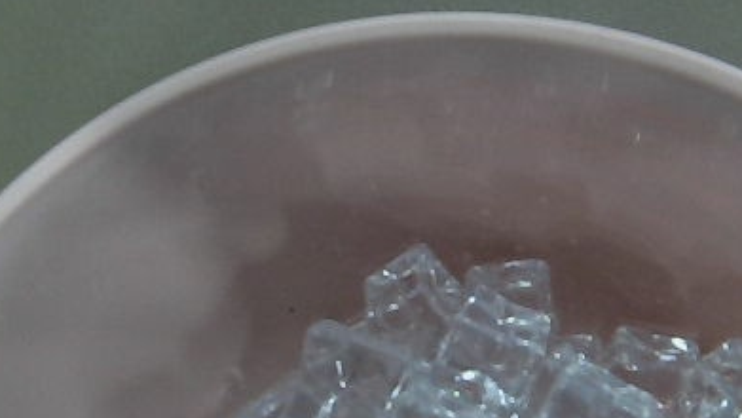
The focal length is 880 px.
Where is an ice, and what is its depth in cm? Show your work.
Position in the image: (412, 297)
Endpoints: (387, 339), (434, 256)
Size in pixels = √((434 - 387)² + (339 - 256)²) = 95 px
True size ≈ 2.1 cm
Distance from the camera = focal length × true size / size in pixels = 880 × 2.1 / 95 = 19.5 cm
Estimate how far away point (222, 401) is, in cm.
20.3
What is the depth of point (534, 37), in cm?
12.7
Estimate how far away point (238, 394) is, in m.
0.204
